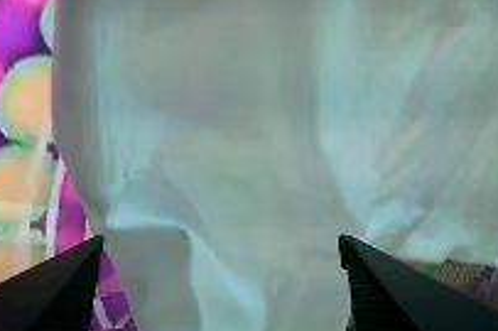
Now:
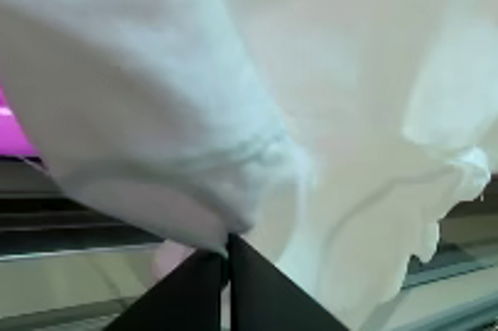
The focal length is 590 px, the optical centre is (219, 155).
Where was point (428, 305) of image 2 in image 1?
out of view
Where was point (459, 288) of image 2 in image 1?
out of view
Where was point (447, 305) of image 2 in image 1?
out of view
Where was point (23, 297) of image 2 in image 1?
out of view
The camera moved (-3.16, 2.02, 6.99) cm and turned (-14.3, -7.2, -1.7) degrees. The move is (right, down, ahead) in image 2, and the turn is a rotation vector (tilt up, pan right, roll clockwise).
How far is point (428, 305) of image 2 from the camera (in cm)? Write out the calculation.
Match in image 1: out of view, so can't triangulate
Estimated depth ≈ 42.2 cm
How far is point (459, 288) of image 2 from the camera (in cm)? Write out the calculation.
Match in image 1: out of view, so can't triangulate
Estimated depth ≈ 44.4 cm
